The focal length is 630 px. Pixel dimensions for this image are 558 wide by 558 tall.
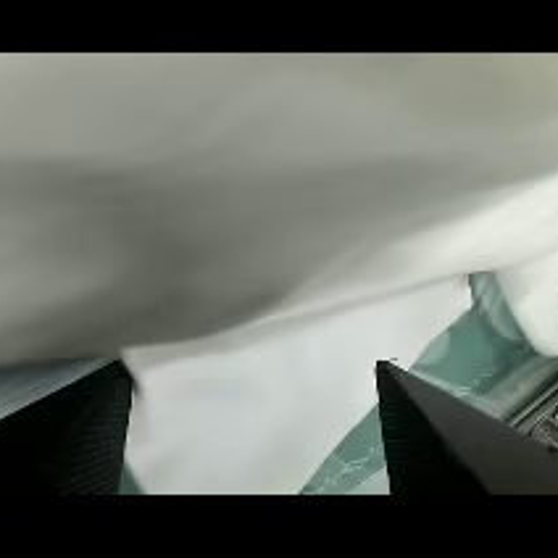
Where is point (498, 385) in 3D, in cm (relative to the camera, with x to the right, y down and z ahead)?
(13.8, 6.7, 40.0)

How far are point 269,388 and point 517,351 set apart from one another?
23.1cm

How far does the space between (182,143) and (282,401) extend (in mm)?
113

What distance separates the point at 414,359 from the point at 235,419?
0.11m

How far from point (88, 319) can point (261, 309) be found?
2.41 inches

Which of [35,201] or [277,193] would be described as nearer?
[35,201]

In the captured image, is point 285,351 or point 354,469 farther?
point 354,469

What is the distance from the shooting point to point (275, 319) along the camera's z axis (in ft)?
0.68

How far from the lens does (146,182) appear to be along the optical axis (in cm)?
15.0

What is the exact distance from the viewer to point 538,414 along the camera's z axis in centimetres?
50.4

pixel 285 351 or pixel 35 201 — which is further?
pixel 285 351

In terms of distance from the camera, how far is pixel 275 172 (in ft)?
0.58

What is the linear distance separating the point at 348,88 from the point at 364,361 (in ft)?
0.39

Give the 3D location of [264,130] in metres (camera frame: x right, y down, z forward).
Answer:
(-0.004, -0.040, 0.168)

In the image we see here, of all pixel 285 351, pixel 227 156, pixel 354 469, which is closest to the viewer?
pixel 227 156

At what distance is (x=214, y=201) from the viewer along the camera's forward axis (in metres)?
0.17

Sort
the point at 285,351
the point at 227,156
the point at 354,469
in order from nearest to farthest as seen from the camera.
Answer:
the point at 227,156
the point at 285,351
the point at 354,469

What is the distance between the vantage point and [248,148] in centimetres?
16.7

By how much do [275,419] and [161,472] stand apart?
0.162 ft

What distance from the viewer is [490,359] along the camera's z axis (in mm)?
368

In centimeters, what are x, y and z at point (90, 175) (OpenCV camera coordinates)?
(-4.2, -2.3, 13.9)

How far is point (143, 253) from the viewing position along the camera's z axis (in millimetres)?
158

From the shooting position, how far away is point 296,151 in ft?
0.59
